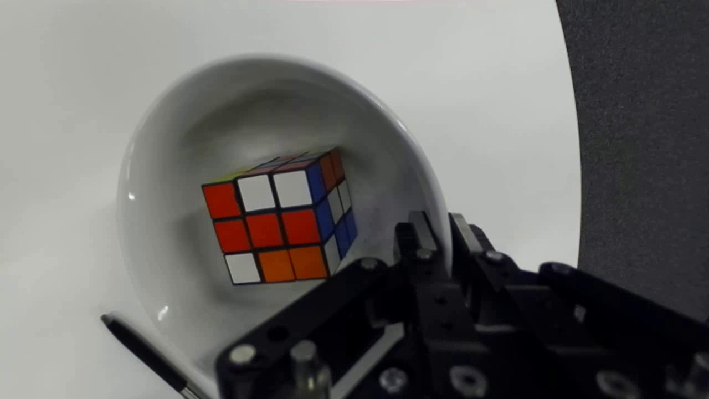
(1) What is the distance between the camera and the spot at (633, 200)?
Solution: approx. 148.6 centimeters
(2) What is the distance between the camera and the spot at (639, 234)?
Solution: approx. 154.8 centimeters
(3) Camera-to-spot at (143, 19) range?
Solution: approx. 21.1 centimeters
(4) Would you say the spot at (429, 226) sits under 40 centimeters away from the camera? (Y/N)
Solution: Y
